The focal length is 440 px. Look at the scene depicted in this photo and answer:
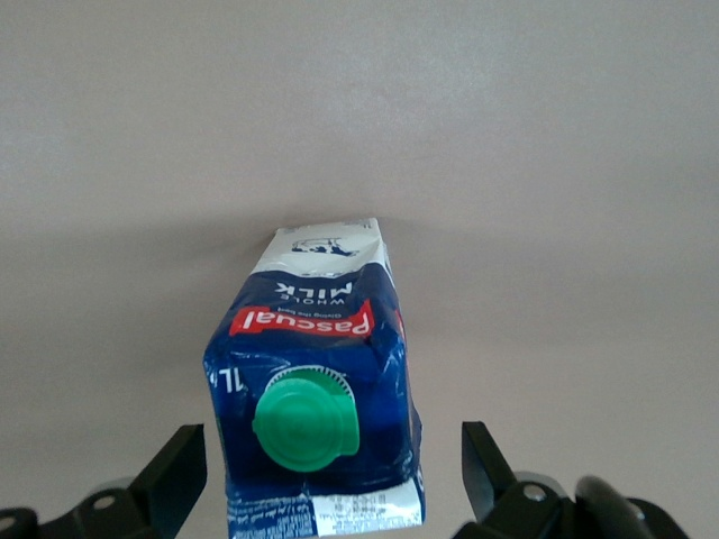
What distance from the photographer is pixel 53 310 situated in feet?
1.093

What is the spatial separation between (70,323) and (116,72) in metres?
0.192

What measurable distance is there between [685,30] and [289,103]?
282 mm

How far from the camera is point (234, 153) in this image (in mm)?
309

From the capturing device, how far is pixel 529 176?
324 mm

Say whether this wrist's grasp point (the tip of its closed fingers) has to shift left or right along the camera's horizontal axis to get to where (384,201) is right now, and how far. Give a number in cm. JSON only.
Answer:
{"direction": "right", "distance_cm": 2.8}

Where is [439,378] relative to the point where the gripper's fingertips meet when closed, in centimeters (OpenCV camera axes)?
(7.6, 3.1, 20.2)

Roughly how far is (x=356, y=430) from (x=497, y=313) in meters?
0.239

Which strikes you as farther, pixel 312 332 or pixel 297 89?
pixel 297 89

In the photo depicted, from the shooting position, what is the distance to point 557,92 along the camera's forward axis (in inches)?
12.16

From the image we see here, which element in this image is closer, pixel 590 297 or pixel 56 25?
pixel 56 25

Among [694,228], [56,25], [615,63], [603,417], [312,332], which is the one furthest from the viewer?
[603,417]

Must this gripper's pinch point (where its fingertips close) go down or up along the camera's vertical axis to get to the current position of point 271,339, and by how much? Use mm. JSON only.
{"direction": "up", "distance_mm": 35}

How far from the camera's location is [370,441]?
14.5 centimetres

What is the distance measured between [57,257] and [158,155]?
0.111m

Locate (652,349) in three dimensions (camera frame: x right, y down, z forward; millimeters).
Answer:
(248, 67, 369)

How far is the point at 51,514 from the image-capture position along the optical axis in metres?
0.382

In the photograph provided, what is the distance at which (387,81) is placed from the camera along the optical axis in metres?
0.301

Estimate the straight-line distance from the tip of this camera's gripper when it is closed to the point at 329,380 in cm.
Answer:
3.2

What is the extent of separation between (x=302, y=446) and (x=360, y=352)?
36mm

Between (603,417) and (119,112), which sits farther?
(603,417)

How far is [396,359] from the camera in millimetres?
151

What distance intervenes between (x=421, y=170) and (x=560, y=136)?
0.105 metres

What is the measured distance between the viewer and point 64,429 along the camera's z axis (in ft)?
1.183

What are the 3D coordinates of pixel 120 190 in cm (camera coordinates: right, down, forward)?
(-17.4, -5.9, 31.2)

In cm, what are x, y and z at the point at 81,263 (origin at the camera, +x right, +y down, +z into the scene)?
(-21.1, -0.6, 32.5)

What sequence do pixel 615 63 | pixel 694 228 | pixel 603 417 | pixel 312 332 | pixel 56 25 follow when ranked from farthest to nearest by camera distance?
1. pixel 603 417
2. pixel 694 228
3. pixel 615 63
4. pixel 56 25
5. pixel 312 332
